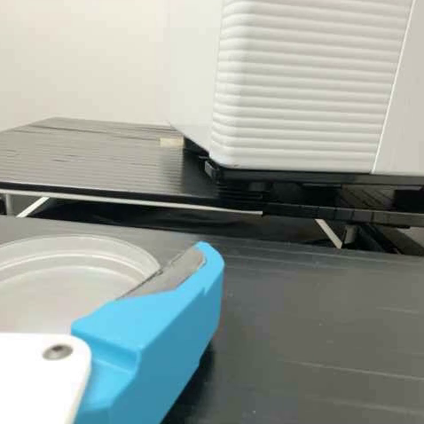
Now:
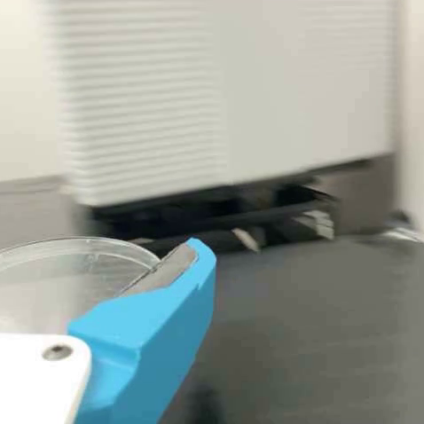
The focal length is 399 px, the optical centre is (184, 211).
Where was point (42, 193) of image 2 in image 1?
[136, 141]
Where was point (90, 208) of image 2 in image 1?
[219, 168]
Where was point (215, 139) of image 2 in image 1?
[375, 120]
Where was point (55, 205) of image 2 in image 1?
[154, 155]
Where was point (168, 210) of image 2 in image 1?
[283, 187]
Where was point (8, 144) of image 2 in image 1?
[105, 84]
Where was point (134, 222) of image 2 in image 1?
[246, 191]
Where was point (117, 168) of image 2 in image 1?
[263, 130]
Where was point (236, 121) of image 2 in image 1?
[405, 105]
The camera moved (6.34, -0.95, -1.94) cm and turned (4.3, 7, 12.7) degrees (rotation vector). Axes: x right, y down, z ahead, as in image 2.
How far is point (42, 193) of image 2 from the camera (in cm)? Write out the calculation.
In image 1: (136, 141)
Lens distortion: small
Corrected for the turn = (136, 141) rotated by (-4.3, -7, -12.7) degrees = (75, 188)
Shift in x = 75 - 42 = 33 px
Pixels from centre = 75 - 184 = -109 px
Depth = (focal length * move right - pixels from centre * move ahead) / shift = (399 * 6.34 - (-109) * (-1.94)) / 33 = (2529.66 - 211.46) / 33 = 2318.2 / 33 = 70.2 cm
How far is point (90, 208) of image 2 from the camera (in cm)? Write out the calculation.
In image 1: (219, 168)
Lens distortion: small
Corrected for the turn = (219, 168) rotated by (-4.3, -7, -12.7) degrees = (164, 197)
Shift in x = 164 - 90 = 74 px
Pixels from centre = 164 - 184 = -20 px
Depth = (focal length * move right - pixels from centre * move ahead) / shift = (399 * 6.34 - (-20) * (-1.94)) / 74 = (2529.66 - 38.8) / 74 = 2490.86 / 74 = 33.7 cm
